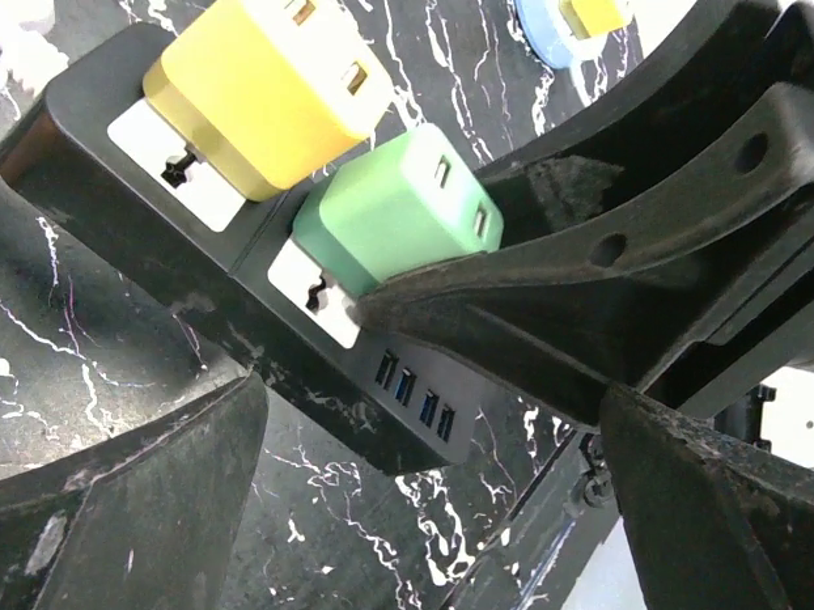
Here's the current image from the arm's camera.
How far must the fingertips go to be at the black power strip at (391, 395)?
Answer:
approx. 1 in
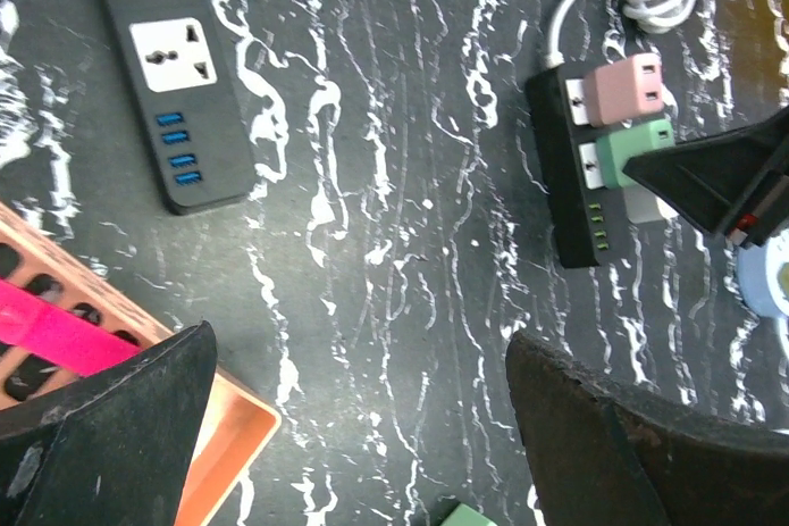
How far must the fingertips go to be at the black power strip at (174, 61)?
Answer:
approx. 8 in
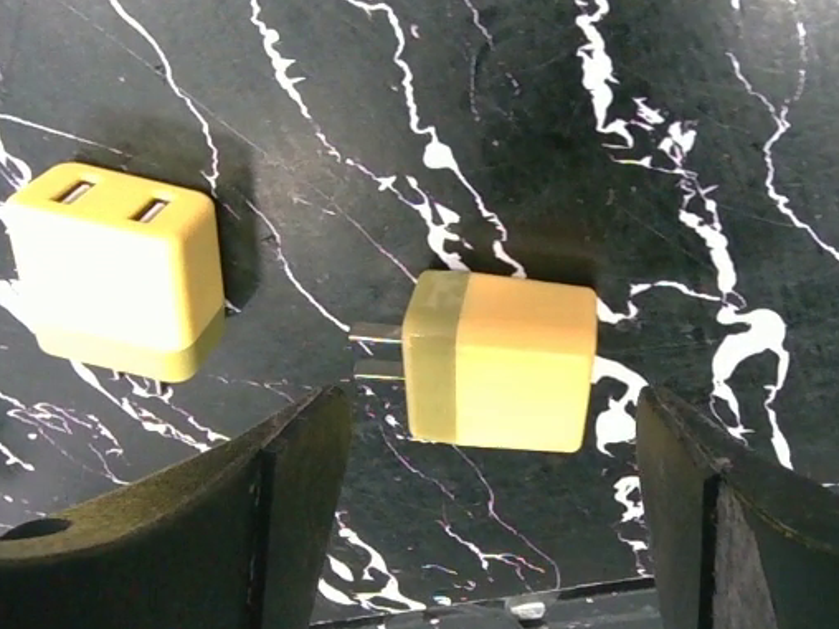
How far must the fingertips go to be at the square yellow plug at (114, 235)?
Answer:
approx. 4 in
